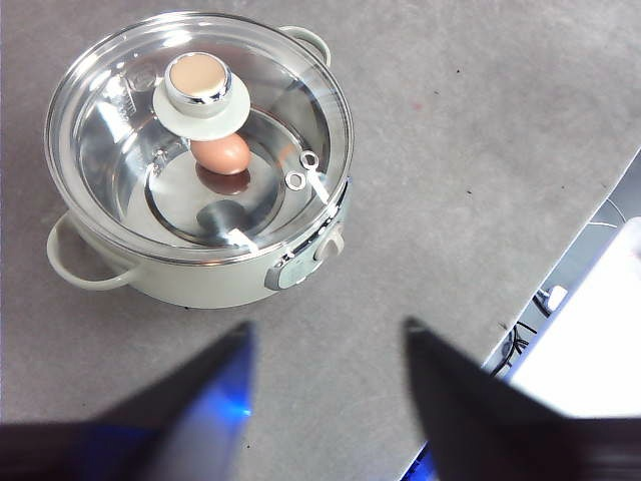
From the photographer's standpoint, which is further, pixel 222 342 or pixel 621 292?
pixel 621 292

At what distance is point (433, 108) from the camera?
0.59m

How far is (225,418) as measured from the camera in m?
0.10

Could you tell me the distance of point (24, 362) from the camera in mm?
411

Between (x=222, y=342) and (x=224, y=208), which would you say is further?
(x=224, y=208)

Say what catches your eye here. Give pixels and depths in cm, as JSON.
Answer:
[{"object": "egg", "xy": [221, 153], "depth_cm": 39.2}, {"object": "lid", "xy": [121, 149], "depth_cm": 42.0}]

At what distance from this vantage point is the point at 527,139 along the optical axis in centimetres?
58.6

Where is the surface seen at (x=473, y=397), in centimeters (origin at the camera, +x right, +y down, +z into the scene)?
(2.7, 2.9, 8.5)

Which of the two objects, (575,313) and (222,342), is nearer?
(222,342)

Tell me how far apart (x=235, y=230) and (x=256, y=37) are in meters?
0.18

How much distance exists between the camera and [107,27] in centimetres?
56.3

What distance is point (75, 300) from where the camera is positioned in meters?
0.44

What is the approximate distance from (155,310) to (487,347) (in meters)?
0.34

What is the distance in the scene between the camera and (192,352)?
0.43 meters

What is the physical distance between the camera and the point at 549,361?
0.51m

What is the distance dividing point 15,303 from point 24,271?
0.03 m

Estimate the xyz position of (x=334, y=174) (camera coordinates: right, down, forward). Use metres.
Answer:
(0.005, -0.055, 0.380)

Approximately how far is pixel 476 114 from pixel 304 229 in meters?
0.35
